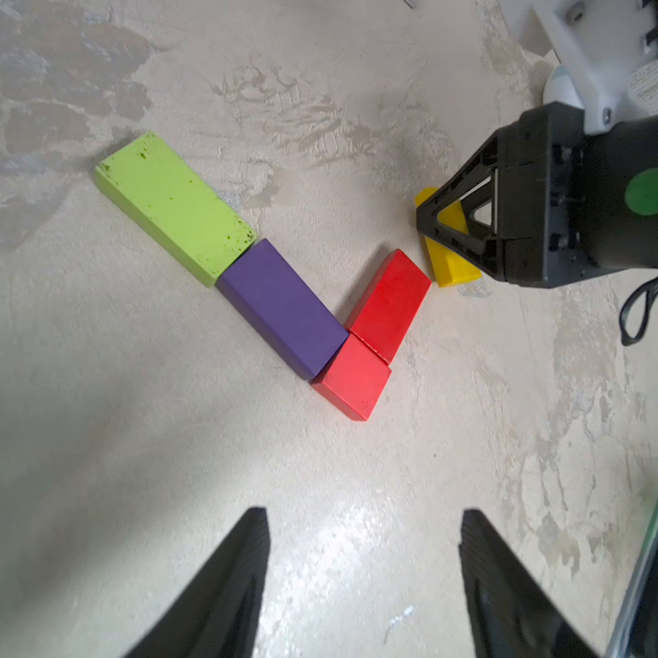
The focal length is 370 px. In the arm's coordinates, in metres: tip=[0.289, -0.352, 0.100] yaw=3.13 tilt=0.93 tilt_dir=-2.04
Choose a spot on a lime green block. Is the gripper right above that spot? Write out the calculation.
Lime green block: at (172, 204)
Spot straight below the gripper: (274, 498)
Offset right in the picture ~ -0.058 m
Offset up in the picture ~ 0.111 m
Picture right, in the arm's axes = (cos(yaw), sin(yaw)) = (cos(3.13), sin(3.13)) = (-1.000, 0.012)
Picture up, in the arm's axes = (-sin(yaw), cos(yaw)) = (-0.012, -1.000)
Move = offset right * picture right + offset up * picture up = -0.058 * (-1.000, 0.012) + 0.111 * (-0.012, -1.000) = (0.057, -0.112) m
New position = tip + move = (0.289, -0.352) + (0.057, -0.112) = (0.346, -0.464) m
Distance to move = sqrt(0.057**2 + (-0.112)**2) = 0.126 m
Lined up (within 0.02 m)? 0.126 >= 0.02, so no
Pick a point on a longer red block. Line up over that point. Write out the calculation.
Longer red block: at (390, 305)
Spot straight below the gripper: (274, 498)
Offset right in the picture ~ 0.054 m
Offset up in the picture ~ 0.091 m
Picture right, in the arm's axes = (cos(yaw), sin(yaw)) = (cos(3.13), sin(3.13)) = (-1.000, 0.012)
Picture up, in the arm's axes = (-sin(yaw), cos(yaw)) = (-0.012, -1.000)
Move = offset right * picture right + offset up * picture up = 0.054 * (-1.000, 0.012) + 0.091 * (-0.012, -1.000) = (-0.055, -0.090) m
New position = tip + move = (0.289, -0.352) + (-0.055, -0.090) = (0.234, -0.442) m
Distance to move = sqrt((-0.055)**2 + (-0.090)**2) = 0.105 m
Lined up already (within 0.02 m)? 0.105 >= 0.02, so no
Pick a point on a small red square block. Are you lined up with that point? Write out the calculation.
Small red square block: at (353, 379)
Spot straight below the gripper: (274, 498)
Offset right in the picture ~ 0.031 m
Offset up in the picture ~ 0.049 m
Picture right, in the arm's axes = (cos(yaw), sin(yaw)) = (cos(3.13), sin(3.13)) = (-1.000, 0.012)
Picture up, in the arm's axes = (-sin(yaw), cos(yaw)) = (-0.012, -1.000)
Move = offset right * picture right + offset up * picture up = 0.031 * (-1.000, 0.012) + 0.049 * (-0.012, -1.000) = (-0.032, -0.049) m
New position = tip + move = (0.289, -0.352) + (-0.032, -0.049) = (0.257, -0.401) m
Distance to move = sqrt((-0.032)**2 + (-0.049)**2) = 0.059 m
Lined up (within 0.02 m)? 0.059 >= 0.02, so no
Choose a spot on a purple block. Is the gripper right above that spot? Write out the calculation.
Purple block: at (282, 308)
Spot straight below the gripper: (274, 498)
Offset right in the picture ~ -0.007 m (as if seen from straight overhead; perspective puts the point's pixel right of the landing spot)
Offset up in the picture ~ 0.077 m
Picture right, in the arm's axes = (cos(yaw), sin(yaw)) = (cos(3.13), sin(3.13)) = (-1.000, 0.012)
Picture up, in the arm's axes = (-sin(yaw), cos(yaw)) = (-0.012, -1.000)
Move = offset right * picture right + offset up * picture up = -0.007 * (-1.000, 0.012) + 0.077 * (-0.012, -1.000) = (0.006, -0.077) m
New position = tip + move = (0.289, -0.352) + (0.006, -0.077) = (0.295, -0.429) m
Distance to move = sqrt(0.006**2 + (-0.077)**2) = 0.077 m
Lined up (within 0.02 m)? 0.077 >= 0.02, so no
